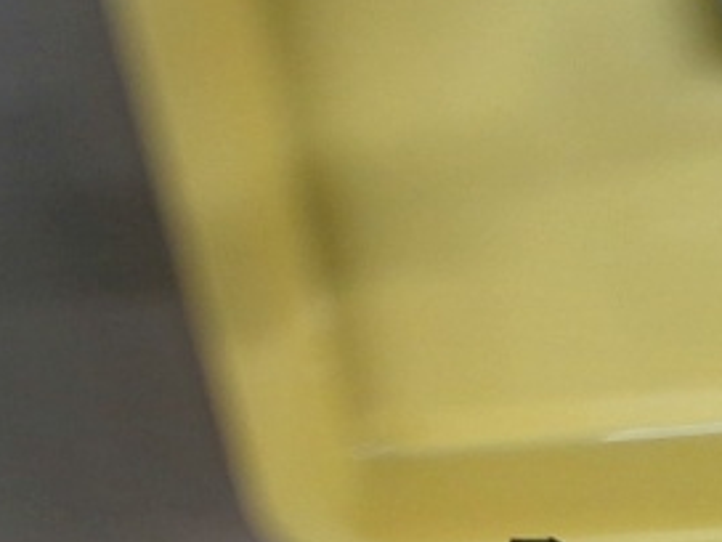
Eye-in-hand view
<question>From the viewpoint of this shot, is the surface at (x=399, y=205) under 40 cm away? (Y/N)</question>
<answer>Y.</answer>
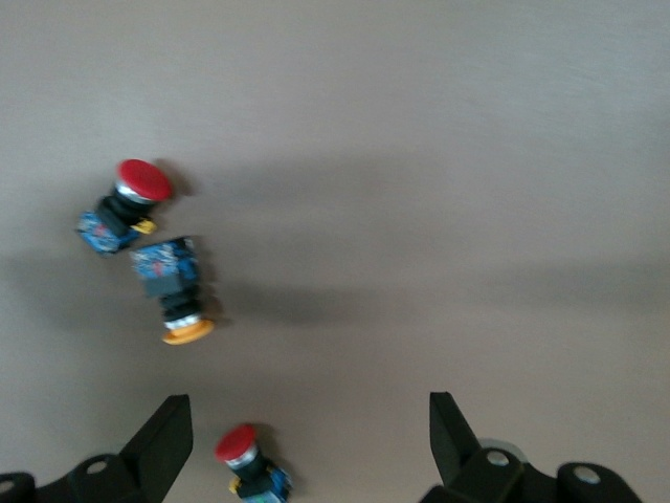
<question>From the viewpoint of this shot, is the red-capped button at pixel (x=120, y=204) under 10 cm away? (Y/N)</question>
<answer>N.</answer>
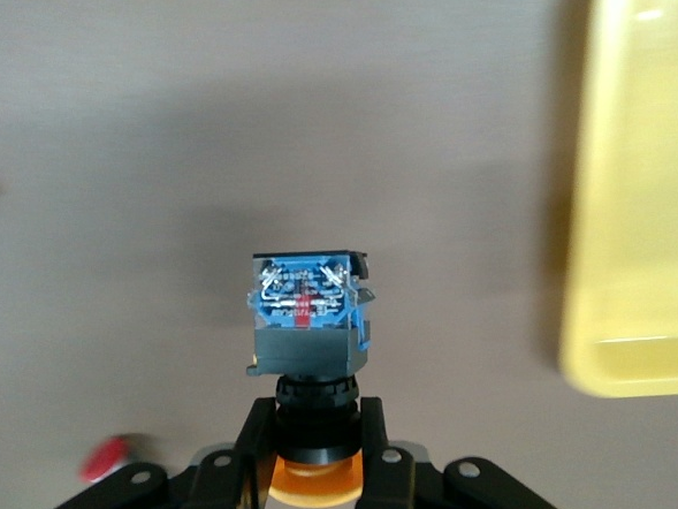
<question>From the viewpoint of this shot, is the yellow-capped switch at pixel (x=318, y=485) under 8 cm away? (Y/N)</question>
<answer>N.</answer>
